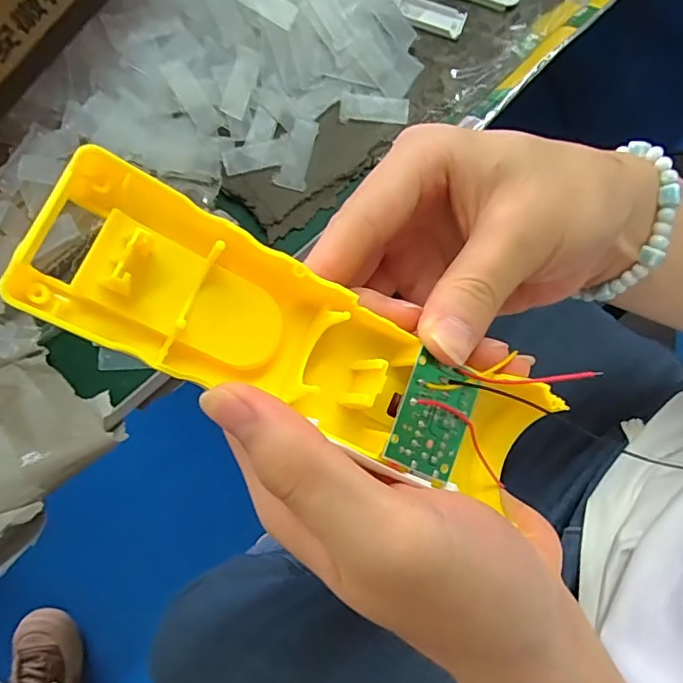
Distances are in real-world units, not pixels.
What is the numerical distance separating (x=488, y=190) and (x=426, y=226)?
0.031 m

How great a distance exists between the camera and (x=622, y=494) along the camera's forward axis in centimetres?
36.1

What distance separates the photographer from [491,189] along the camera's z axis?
0.174m

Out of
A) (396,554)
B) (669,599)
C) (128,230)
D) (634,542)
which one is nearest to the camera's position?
(396,554)

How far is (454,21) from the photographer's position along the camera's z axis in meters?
0.396

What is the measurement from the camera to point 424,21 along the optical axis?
0.394m

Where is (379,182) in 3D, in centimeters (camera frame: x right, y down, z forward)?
(1.3, -5.0, 16.9)

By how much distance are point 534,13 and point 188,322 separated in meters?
0.404

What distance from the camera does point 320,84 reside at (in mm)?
375

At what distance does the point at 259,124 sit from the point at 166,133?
0.062m

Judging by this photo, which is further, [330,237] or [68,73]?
[68,73]

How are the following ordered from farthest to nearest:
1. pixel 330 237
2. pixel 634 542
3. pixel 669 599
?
pixel 634 542
pixel 669 599
pixel 330 237

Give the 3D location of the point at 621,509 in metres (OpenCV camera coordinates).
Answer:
(0.197, 0.119, 0.354)

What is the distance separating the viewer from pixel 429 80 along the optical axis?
382mm

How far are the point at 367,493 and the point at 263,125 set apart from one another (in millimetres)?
313

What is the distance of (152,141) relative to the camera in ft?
1.170

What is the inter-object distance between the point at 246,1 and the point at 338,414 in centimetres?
31.6

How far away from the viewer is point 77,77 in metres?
0.352

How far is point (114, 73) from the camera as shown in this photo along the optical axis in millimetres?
350

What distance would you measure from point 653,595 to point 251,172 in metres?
0.370

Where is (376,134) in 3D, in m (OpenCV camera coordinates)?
(0.025, -0.143, 0.372)

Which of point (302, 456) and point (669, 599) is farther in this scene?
point (669, 599)

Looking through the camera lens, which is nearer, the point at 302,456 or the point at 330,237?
the point at 302,456
